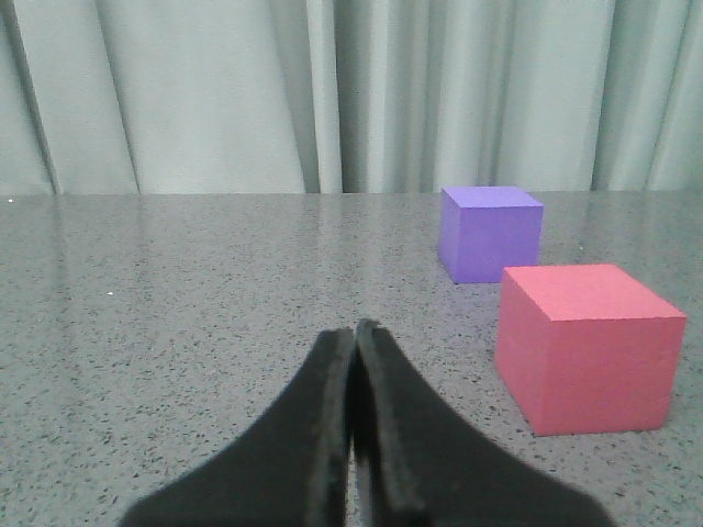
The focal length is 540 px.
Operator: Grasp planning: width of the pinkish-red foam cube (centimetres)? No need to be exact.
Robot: 8
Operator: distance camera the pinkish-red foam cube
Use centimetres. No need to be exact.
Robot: 23
